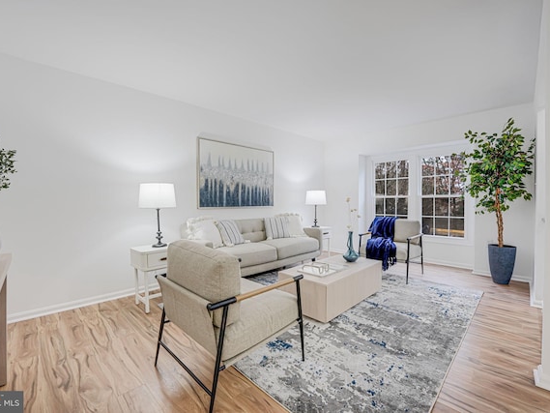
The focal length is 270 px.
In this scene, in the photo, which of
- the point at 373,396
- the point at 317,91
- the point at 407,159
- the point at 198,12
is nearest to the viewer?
the point at 373,396

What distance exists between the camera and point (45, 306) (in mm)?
2687

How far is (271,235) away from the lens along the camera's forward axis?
14.8ft

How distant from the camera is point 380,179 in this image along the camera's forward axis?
5.83m

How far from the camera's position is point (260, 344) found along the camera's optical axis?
5.40 feet

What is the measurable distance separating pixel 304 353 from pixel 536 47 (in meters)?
3.32

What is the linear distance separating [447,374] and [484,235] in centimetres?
329

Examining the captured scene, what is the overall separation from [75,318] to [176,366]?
1.45 meters

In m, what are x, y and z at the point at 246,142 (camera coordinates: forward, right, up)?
(4.63, -0.50, 1.08)

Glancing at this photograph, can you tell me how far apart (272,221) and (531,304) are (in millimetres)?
3341

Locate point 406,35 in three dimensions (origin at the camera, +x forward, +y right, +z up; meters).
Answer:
(2.31, 1.09, 1.42)

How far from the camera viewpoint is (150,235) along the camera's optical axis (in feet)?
11.4

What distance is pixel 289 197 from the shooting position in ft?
18.0

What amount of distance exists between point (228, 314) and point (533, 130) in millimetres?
4835

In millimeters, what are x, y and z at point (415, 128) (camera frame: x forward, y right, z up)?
(4987, 2500, 1402)

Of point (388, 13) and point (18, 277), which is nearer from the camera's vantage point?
point (388, 13)

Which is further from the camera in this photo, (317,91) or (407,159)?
(407,159)

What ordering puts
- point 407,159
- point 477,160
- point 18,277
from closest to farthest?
point 18,277 → point 477,160 → point 407,159

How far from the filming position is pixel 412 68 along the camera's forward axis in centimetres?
287

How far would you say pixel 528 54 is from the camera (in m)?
2.66

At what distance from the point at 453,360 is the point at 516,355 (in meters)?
0.50

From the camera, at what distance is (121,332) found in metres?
2.37

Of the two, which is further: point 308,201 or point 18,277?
point 308,201
